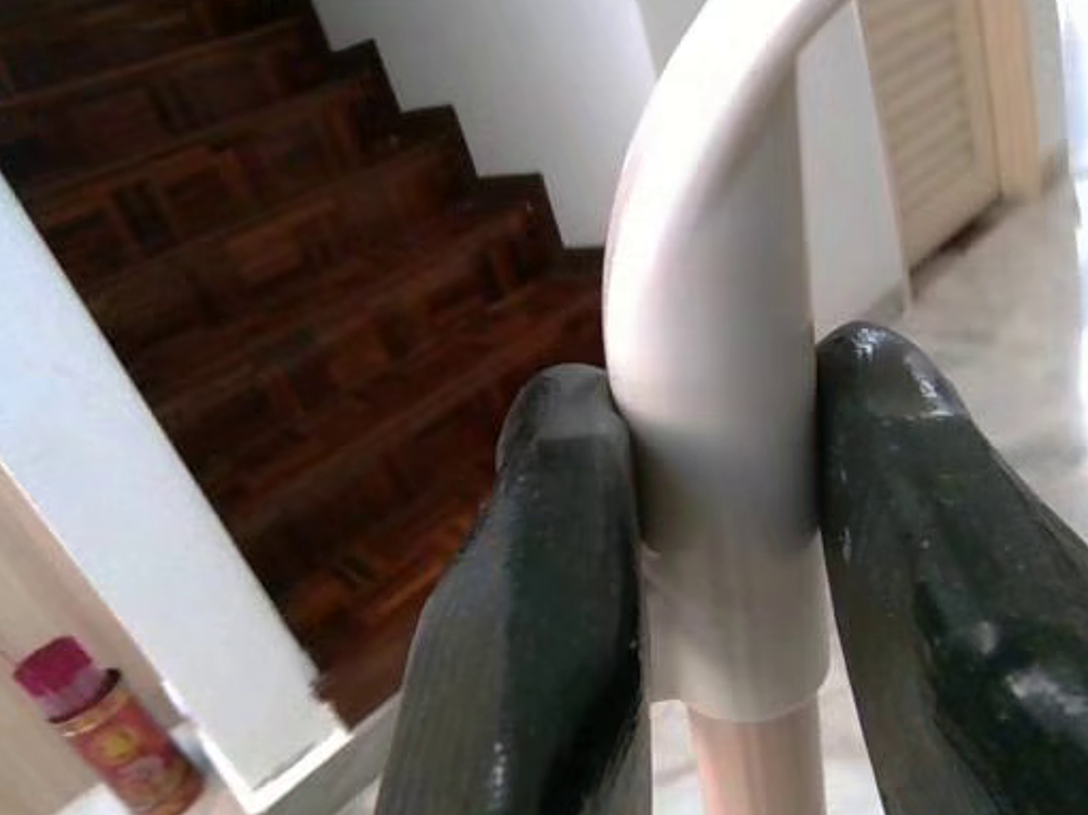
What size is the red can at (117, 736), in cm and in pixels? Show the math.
Physical size ≈ 30.0 cm
Endpoints: (43, 647), (181, 812)
Size in the image = sqrt((181 - 43)^2 + (812 - 647)^2) = 215 px
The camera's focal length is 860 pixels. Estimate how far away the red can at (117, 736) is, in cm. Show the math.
Depth = focal length * physical size / size in the image = 860 * 30.0 / 215 = 120.0 cm
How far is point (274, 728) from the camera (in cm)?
104.9
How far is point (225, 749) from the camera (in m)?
1.017
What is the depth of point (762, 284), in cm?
7.6
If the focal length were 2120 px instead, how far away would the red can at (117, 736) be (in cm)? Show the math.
Depth = focal length * physical size / size in the image = 2120 * 30.0 / 215 = 295.8 cm
